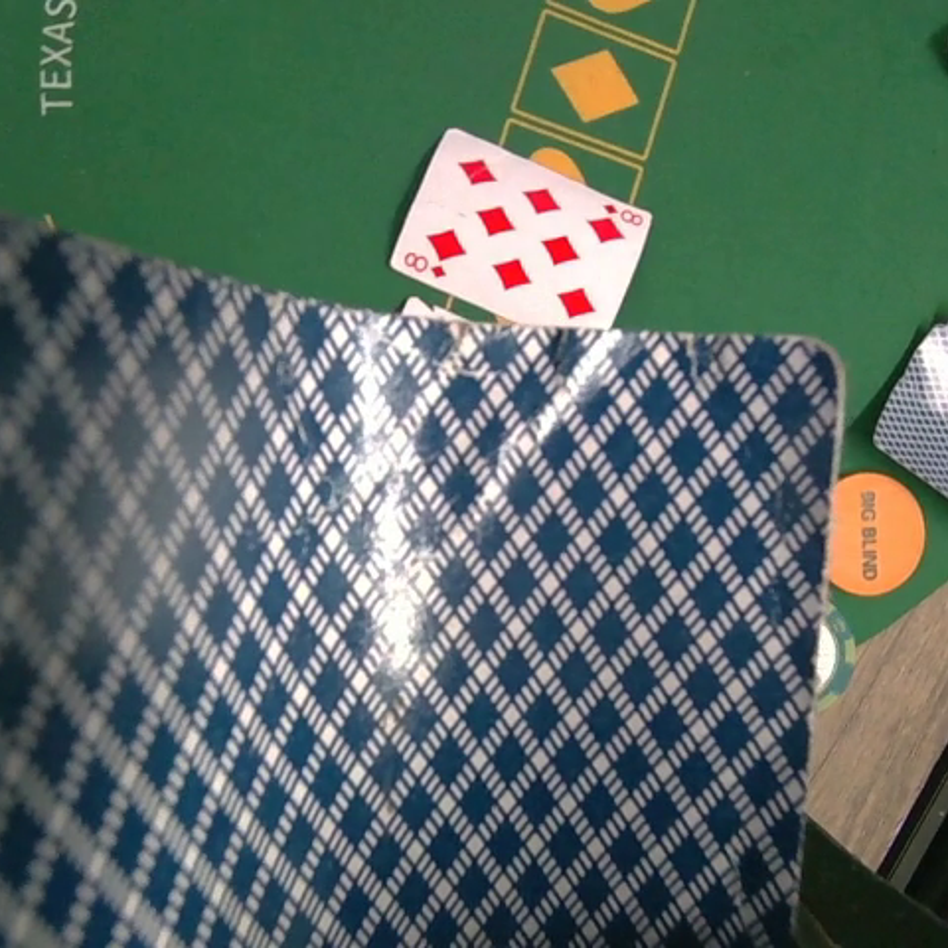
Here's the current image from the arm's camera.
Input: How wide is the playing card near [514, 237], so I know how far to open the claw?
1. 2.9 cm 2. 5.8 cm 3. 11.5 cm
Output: 2.
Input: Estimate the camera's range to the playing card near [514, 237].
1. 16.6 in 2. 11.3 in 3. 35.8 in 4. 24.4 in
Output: 2.
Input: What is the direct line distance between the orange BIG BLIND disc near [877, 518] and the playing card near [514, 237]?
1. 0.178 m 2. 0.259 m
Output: 1.
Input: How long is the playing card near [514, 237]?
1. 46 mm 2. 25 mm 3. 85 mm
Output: 3.
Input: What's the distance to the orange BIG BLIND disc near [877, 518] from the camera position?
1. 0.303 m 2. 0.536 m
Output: 1.
